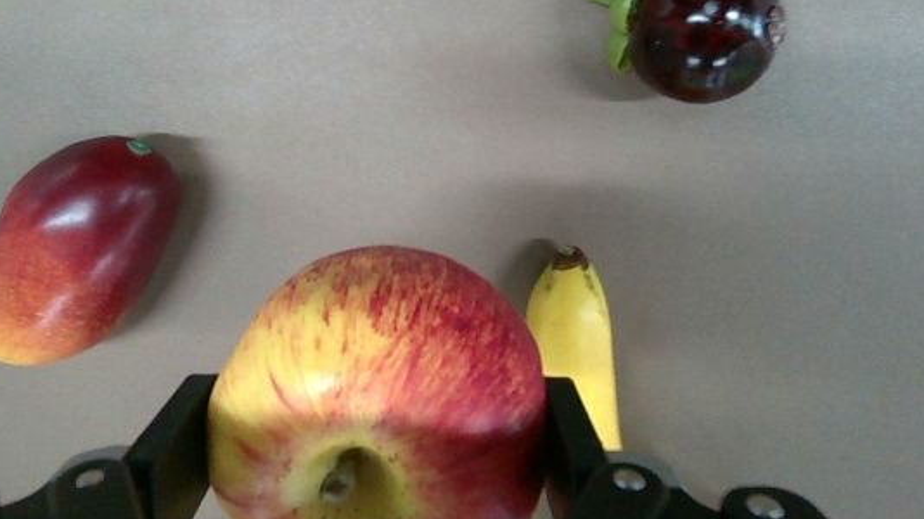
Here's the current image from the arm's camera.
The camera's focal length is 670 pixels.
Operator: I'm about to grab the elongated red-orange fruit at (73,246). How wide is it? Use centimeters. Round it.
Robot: 6 centimeters
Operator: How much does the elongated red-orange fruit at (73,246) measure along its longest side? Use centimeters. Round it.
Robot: 11 centimeters
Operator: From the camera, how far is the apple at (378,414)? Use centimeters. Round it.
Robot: 12 centimeters
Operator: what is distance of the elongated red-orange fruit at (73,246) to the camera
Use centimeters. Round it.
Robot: 27 centimeters
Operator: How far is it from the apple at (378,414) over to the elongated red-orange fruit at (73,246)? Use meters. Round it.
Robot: 0.20 meters
